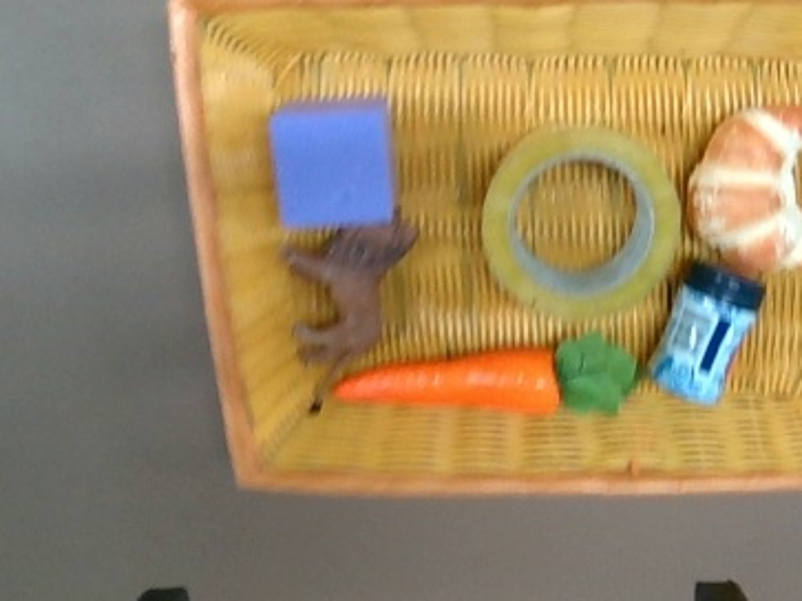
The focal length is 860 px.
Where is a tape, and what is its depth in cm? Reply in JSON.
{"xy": [608, 288], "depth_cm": 49.1}
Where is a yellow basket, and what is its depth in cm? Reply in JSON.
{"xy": [652, 60], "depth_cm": 50.0}
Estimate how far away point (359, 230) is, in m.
0.497
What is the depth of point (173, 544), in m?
0.586
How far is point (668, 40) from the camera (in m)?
0.480
